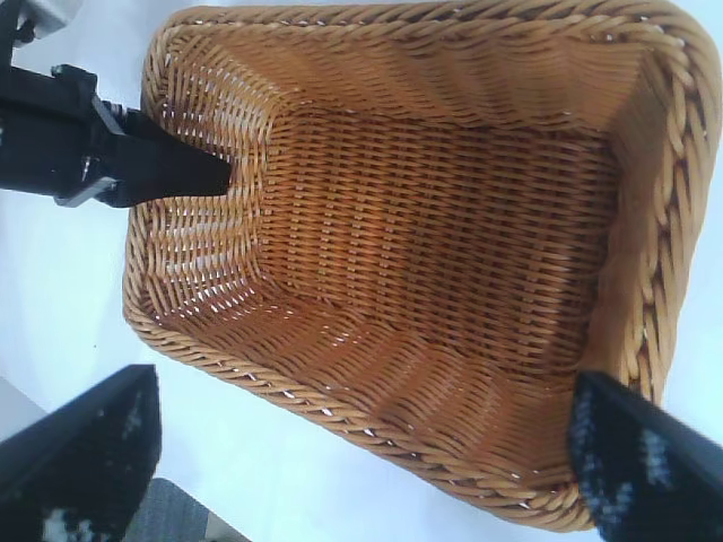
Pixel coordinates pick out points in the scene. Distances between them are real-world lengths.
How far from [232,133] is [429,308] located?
158 mm

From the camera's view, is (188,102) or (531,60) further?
(188,102)

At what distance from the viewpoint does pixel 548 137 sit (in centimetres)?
28.2

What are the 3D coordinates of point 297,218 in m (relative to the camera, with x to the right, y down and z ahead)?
(-0.043, -0.024, 0.364)

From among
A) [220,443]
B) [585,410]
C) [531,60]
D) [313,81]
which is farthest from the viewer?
[220,443]

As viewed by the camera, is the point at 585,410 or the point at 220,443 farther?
the point at 220,443

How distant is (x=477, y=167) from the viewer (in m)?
0.302

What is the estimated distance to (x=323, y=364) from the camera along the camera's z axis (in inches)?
11.75

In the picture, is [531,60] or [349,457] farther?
[349,457]

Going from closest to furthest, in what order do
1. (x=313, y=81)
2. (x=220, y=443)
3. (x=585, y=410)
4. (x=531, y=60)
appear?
(x=585, y=410) < (x=531, y=60) < (x=313, y=81) < (x=220, y=443)

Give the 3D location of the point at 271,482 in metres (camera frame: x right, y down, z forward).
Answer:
(-0.067, 0.160, 0.410)

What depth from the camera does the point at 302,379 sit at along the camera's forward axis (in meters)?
0.284

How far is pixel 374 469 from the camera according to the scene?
36.0cm

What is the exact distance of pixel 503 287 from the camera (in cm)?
29.6

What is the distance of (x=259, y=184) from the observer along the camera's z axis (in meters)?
0.372

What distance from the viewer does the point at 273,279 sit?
1.236ft

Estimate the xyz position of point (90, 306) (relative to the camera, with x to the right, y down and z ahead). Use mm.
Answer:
(-242, 44, 513)

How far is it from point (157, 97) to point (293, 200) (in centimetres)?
9.8

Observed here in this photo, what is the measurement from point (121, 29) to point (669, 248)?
450 millimetres

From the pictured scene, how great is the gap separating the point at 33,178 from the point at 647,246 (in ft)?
0.818

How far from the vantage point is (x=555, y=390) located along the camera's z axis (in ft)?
0.909

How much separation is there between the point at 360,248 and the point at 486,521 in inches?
6.58

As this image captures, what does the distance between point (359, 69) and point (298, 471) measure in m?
0.267
